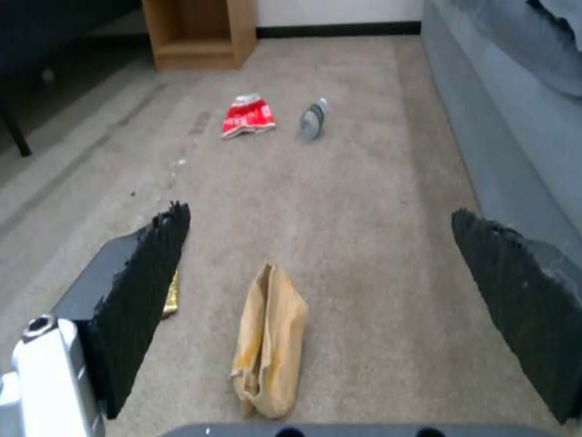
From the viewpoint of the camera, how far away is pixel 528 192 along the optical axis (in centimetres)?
46.8

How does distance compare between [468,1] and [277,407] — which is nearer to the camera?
[277,407]

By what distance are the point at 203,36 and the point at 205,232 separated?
110.6 cm

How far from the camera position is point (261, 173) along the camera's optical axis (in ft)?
2.758

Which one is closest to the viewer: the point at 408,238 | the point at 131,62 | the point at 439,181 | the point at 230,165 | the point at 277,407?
the point at 277,407

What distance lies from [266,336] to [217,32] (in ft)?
4.611

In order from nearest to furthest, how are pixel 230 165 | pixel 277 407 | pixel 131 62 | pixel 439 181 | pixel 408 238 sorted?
1. pixel 277 407
2. pixel 408 238
3. pixel 439 181
4. pixel 230 165
5. pixel 131 62

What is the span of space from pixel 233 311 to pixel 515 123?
0.502m

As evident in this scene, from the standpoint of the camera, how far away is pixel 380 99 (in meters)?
1.091

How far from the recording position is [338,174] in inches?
31.86

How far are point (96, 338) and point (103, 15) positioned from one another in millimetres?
1538

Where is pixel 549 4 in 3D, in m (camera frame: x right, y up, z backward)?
(0.350, 0.217, -0.425)

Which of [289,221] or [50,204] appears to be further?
[50,204]

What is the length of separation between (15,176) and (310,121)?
862 mm

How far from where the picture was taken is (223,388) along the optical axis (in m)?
0.467

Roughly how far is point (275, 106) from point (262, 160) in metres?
0.292

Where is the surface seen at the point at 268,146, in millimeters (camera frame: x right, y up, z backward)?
(-65, 159, -934)

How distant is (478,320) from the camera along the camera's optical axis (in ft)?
1.653

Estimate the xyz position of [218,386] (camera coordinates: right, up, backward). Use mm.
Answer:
(-106, -185, -469)

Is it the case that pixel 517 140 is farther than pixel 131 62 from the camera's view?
No

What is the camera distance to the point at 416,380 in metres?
0.450

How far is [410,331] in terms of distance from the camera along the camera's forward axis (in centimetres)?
50.2

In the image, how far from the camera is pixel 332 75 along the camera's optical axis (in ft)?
4.186
